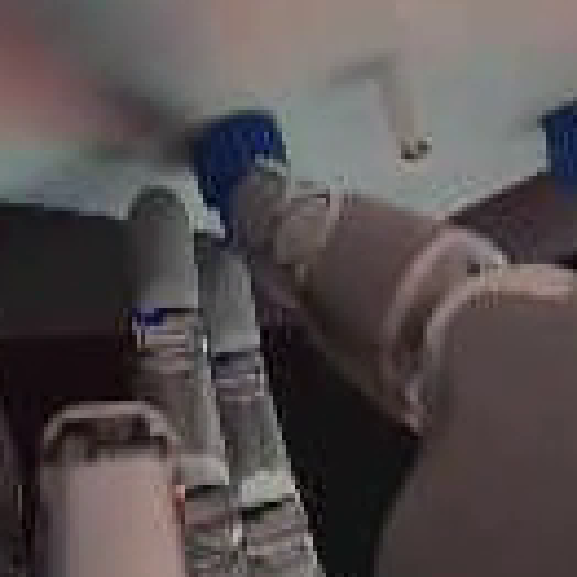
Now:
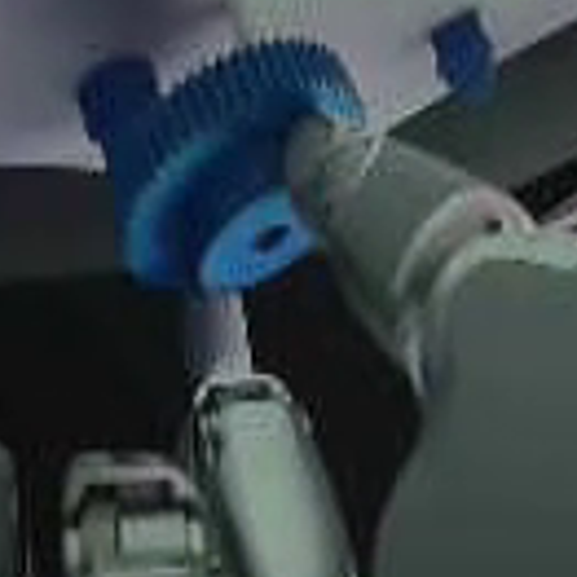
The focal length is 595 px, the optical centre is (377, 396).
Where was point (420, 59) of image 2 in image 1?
[530, 140]
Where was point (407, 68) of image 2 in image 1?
[516, 148]
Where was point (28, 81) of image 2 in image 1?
[144, 126]
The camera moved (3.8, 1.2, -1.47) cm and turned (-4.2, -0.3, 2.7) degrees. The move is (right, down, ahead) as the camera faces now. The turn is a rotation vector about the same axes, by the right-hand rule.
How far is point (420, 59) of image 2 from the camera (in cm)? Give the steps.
In image 1: (530, 140)
Lens distortion: too large to triangulate
Estimated depth ≈ 22.9 cm
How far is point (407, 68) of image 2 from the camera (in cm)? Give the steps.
In image 1: (516, 148)
Lens distortion: too large to triangulate
Estimated depth ≈ 23.0 cm
